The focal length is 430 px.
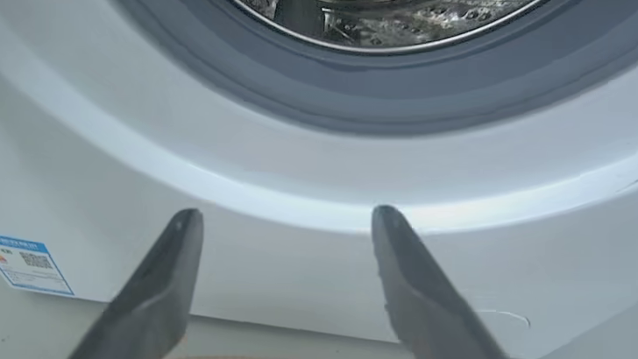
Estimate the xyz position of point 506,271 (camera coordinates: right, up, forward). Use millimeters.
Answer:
(152, -75, 356)

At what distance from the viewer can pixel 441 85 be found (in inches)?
10.71

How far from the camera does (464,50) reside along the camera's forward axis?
0.993 ft

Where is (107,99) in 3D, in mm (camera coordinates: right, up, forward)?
(-136, 51, 273)

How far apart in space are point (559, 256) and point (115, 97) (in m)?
0.341

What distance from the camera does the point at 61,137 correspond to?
274 mm

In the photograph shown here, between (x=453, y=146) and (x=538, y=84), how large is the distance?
62 millimetres

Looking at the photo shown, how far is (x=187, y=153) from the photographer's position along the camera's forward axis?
30.4cm

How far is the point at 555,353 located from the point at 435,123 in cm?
43.5

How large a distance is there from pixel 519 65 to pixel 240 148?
181mm

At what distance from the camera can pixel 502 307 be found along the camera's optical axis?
406 millimetres

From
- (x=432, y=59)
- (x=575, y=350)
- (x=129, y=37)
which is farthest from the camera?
(x=575, y=350)

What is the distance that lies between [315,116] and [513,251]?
18.9cm

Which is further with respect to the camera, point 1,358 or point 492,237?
point 1,358

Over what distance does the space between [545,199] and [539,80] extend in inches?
3.73

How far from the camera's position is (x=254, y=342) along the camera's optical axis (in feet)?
1.561

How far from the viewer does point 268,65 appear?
0.260 meters

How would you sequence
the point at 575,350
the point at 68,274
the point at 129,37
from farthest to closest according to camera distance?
the point at 575,350
the point at 68,274
the point at 129,37

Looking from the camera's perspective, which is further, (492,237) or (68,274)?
(68,274)

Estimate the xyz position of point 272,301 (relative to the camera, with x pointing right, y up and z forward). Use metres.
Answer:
(-0.047, -0.122, 0.426)

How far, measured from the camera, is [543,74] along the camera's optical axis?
245 mm

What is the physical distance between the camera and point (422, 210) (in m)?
0.329
